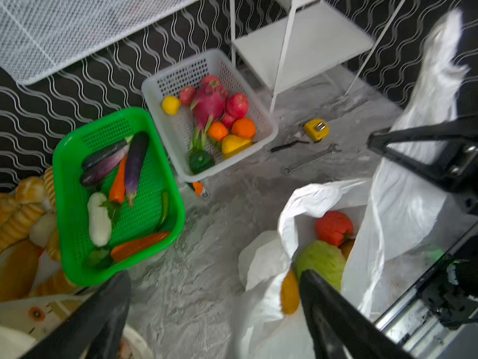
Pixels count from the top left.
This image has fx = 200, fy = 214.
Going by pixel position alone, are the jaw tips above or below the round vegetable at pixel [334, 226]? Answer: below
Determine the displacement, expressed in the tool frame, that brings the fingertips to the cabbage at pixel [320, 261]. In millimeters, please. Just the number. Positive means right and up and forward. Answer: (+205, -239, +208)
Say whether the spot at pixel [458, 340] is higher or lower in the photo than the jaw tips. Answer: lower
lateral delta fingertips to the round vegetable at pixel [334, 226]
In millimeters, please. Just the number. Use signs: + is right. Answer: +258
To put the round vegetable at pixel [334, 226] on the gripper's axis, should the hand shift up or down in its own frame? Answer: down
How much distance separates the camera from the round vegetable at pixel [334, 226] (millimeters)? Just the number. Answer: 432
